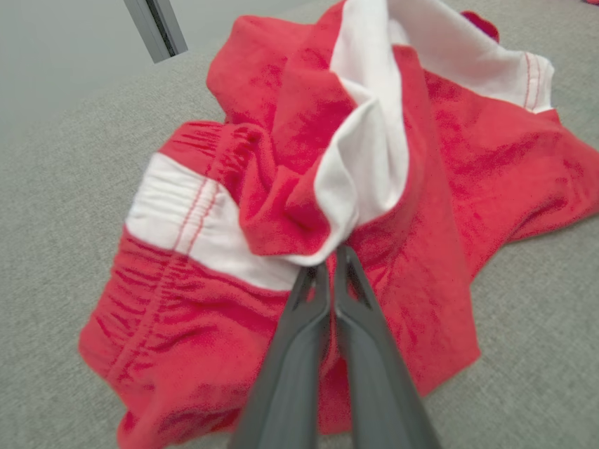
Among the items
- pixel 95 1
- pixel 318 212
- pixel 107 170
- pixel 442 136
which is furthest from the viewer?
pixel 95 1

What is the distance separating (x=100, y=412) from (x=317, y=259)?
0.329 feet

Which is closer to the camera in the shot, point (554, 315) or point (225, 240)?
point (225, 240)

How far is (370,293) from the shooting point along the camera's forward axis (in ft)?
0.26

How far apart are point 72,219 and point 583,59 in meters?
0.33

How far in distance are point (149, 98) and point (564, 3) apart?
347 mm

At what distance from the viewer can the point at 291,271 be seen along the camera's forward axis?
0.315 feet

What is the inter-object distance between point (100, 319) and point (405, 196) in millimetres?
87

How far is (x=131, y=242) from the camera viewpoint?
9.3cm

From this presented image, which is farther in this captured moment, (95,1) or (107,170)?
(95,1)

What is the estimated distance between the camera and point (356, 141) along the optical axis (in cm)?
8.9

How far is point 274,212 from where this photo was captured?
9.2 centimetres

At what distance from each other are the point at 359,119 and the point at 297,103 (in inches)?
0.95

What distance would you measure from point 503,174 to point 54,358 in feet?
0.66

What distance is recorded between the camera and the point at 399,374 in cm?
6.1

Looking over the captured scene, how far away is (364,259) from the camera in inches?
3.88

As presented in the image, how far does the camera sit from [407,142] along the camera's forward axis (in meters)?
0.10

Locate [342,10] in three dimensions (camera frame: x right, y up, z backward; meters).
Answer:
(0.014, 0.071, -0.113)

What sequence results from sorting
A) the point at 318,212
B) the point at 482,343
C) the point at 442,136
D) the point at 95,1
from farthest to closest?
the point at 95,1, the point at 442,136, the point at 482,343, the point at 318,212

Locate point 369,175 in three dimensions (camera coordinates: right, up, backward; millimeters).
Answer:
(19, 13, -91)

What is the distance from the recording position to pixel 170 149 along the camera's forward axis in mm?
100

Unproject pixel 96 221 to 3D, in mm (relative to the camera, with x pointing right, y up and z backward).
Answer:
(-102, 2, -187)
